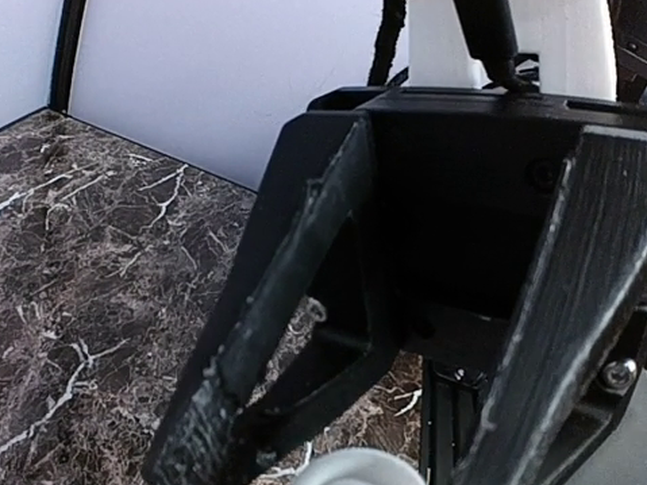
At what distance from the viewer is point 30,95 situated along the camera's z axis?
26.87 inches

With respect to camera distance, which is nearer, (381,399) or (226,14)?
(381,399)

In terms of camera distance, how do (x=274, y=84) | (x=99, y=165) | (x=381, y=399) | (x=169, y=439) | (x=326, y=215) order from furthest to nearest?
(x=274, y=84) > (x=99, y=165) > (x=381, y=399) > (x=326, y=215) > (x=169, y=439)

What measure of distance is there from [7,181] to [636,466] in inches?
37.59

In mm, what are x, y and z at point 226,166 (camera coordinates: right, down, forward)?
(-168, -131, 786)

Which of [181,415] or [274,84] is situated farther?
[274,84]

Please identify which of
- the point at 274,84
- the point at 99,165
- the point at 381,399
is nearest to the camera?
the point at 381,399

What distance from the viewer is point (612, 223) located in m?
0.058

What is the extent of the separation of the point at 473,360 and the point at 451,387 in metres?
0.440

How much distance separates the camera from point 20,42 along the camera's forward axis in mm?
595

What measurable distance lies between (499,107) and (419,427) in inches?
17.07

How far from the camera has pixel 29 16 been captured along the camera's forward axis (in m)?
0.583

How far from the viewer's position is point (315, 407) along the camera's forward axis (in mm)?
96

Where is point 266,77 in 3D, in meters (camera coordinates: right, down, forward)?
(-0.090, -0.258, 0.695)

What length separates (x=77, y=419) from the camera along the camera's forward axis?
12.96 inches

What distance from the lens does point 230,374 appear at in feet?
0.227

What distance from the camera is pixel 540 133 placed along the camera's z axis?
79mm

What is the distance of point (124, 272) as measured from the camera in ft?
1.581

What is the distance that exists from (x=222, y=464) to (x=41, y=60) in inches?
33.22

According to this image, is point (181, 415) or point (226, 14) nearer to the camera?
point (181, 415)

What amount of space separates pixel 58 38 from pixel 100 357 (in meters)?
0.618

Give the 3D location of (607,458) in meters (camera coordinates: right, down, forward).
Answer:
(0.380, 0.288, 0.494)

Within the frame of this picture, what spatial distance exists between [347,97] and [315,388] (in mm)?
74
